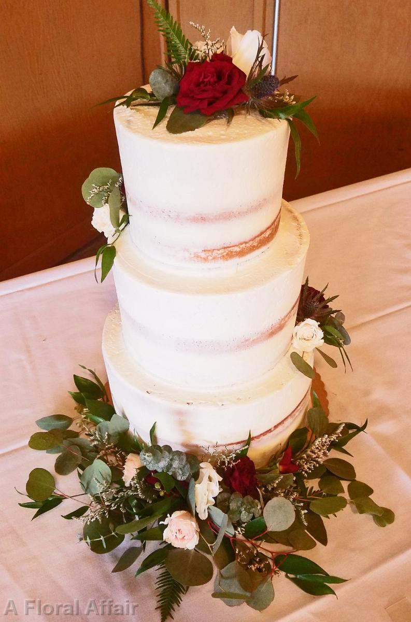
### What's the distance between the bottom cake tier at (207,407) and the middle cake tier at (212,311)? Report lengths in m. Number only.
0.117

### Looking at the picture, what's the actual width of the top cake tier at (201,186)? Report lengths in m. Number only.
0.156

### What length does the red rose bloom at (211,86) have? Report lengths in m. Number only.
0.068

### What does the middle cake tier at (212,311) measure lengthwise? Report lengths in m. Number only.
0.194

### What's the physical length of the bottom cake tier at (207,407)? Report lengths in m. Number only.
0.219

